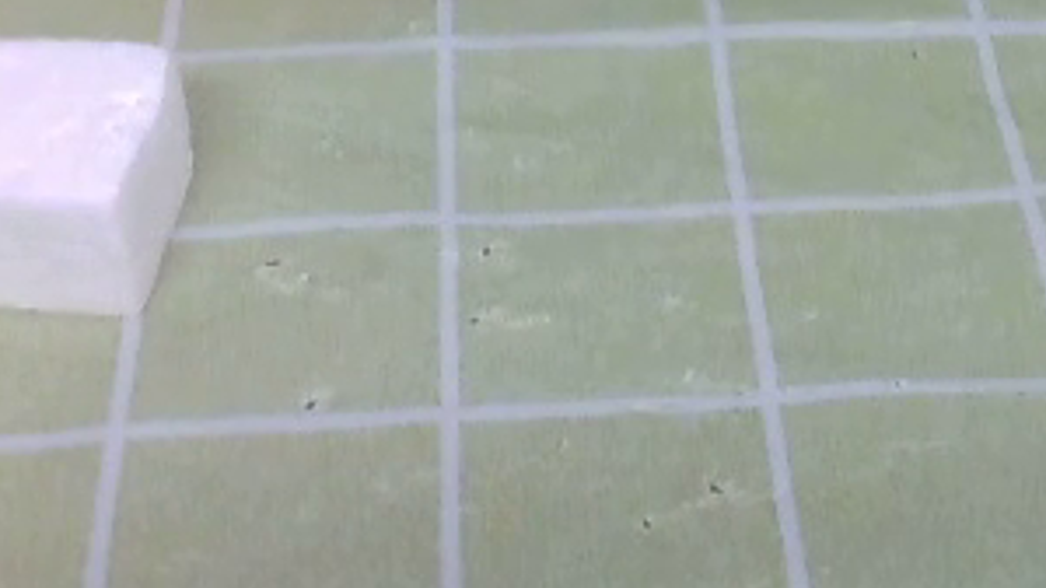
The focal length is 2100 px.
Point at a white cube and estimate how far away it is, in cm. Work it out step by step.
Position in the image: (47, 180)
Edge pixels: (41, 308), (52, 42)
Span in the image = sqrt((52 - 41)^2 + (308 - 42)^2) = 266 px
Actual span ≈ 4.2 cm
Depth = focal length * actual span / span in the image = 2100 * 4.2 / 266 = 33.2 cm
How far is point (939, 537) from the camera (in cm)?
30.9
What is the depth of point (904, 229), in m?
0.355
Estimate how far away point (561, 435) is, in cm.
32.1
